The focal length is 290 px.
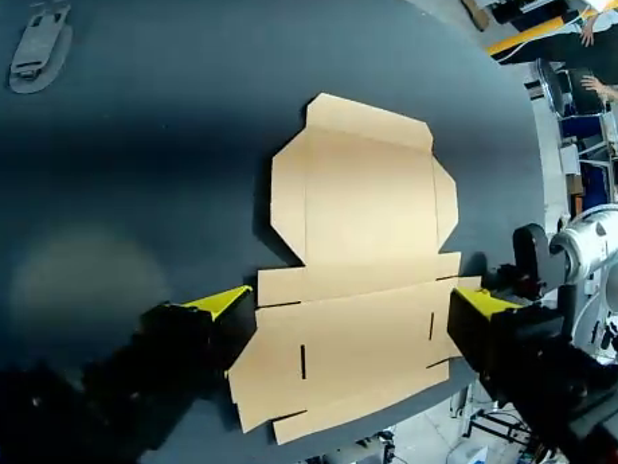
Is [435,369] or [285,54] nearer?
[285,54]

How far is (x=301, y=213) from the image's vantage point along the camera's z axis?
0.276 metres

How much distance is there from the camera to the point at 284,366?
0.896 ft

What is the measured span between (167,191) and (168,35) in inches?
6.22

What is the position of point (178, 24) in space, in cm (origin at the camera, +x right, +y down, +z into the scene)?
(-14.7, -20.1, 21.2)

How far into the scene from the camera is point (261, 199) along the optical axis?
0.860 feet

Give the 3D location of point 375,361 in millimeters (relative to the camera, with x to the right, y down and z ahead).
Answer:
(76, 163, 321)

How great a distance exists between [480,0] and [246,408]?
3240mm

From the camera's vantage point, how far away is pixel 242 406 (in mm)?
253

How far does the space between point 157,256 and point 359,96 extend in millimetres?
276

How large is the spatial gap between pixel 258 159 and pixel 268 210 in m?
0.049

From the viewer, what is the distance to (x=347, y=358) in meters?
0.304

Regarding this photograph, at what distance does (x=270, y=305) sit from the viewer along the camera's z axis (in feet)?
0.883

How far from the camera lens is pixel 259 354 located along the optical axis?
26.2cm

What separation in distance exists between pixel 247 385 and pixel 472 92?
0.562 metres

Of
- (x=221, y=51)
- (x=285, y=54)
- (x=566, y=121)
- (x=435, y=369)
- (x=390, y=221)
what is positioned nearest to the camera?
(x=221, y=51)

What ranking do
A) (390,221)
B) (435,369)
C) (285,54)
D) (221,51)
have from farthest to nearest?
(435,369) > (390,221) > (285,54) > (221,51)

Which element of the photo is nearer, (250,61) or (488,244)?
(250,61)

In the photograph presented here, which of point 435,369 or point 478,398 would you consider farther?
point 478,398

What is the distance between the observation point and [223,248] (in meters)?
0.249

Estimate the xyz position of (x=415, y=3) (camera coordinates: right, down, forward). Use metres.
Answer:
(0.683, -1.556, 1.372)

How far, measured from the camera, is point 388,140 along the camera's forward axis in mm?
321

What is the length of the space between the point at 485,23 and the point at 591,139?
2546mm
